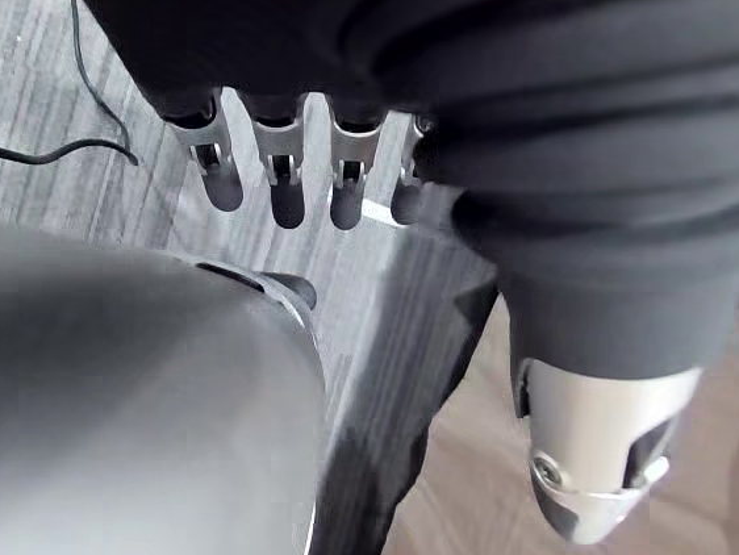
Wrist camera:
Distance, the surface at column 147, row 243 to the surface at column 74, row 472, in centimeters? Just the number.

55.2

Is the surface at column 326, row 76 nearer to the camera than the surface at column 147, row 243, or the other way round?

surface at column 326, row 76

is the surface at column 271, row 129 behind the surface at column 75, row 158 depth-wise
Return a boolean.

false

